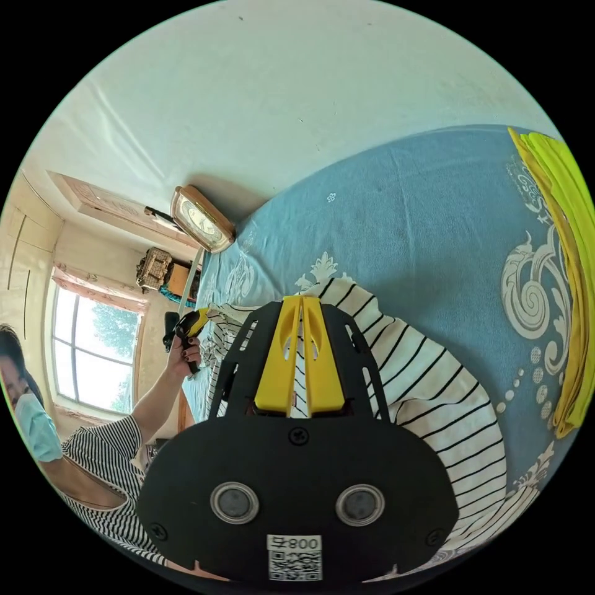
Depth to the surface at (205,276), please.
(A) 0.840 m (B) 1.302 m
(B) 1.302 m
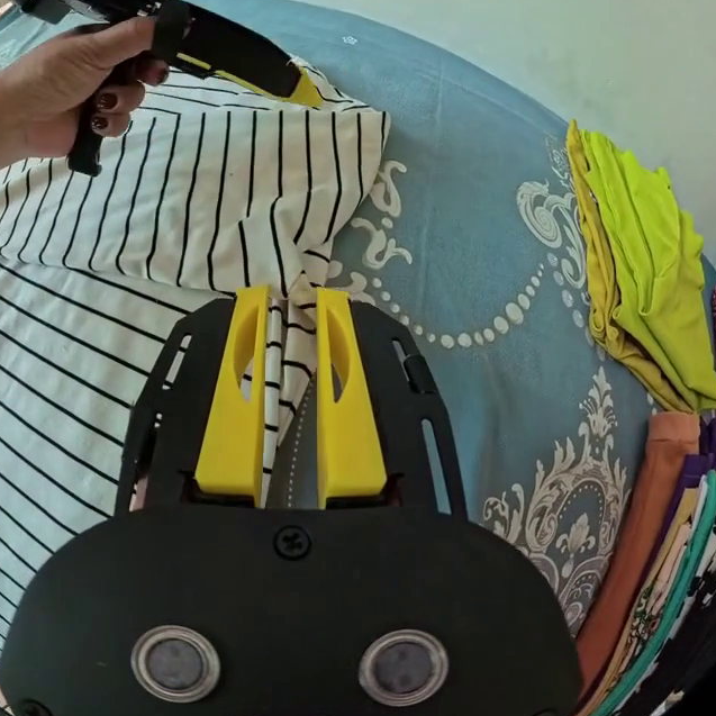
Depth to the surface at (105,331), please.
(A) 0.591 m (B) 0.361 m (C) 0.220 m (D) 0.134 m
(C) 0.220 m
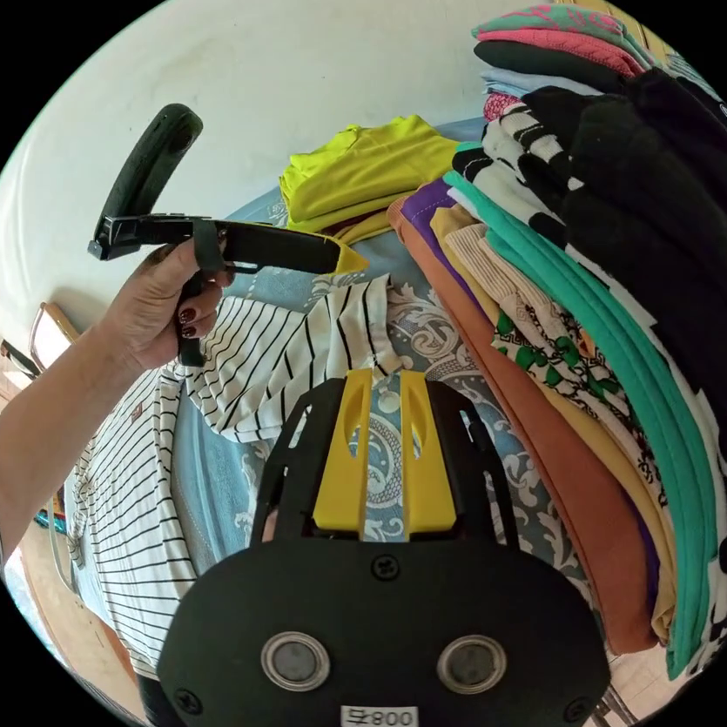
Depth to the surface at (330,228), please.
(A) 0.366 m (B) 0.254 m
(A) 0.366 m
